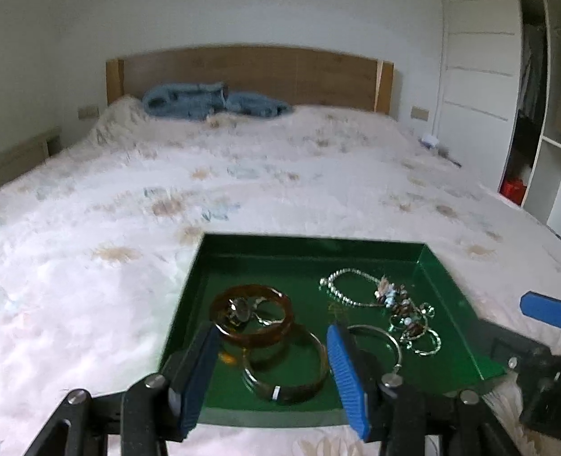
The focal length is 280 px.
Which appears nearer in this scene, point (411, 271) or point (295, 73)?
point (411, 271)

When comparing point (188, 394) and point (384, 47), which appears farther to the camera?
point (384, 47)

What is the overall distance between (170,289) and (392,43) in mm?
2060

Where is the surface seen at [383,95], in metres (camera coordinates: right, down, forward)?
(0.695, -0.916, 1.640)

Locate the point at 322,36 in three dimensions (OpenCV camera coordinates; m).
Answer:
(0.277, -1.248, 1.462)

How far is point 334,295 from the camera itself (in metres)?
0.291

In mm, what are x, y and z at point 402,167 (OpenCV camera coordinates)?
(393, -201, 817)

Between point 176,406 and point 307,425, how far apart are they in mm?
140

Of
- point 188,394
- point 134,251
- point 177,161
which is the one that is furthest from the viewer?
point 177,161

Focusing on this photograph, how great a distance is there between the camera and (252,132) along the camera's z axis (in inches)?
45.79

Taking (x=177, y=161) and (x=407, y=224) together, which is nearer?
(x=407, y=224)

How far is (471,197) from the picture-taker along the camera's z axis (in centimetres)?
66.5

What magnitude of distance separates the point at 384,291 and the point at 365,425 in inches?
9.62

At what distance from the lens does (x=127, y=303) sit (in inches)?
9.91

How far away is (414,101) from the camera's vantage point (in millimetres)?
1755

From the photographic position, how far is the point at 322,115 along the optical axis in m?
1.347

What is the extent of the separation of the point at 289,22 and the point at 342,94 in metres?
0.591

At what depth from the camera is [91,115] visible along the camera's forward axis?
4.767 ft

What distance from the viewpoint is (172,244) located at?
0.356 meters

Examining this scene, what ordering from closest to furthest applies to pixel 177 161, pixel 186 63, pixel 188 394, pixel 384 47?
pixel 188 394 < pixel 177 161 < pixel 186 63 < pixel 384 47

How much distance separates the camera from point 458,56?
142.2 cm

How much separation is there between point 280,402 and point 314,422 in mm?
34

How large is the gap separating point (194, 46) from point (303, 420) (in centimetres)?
183.9
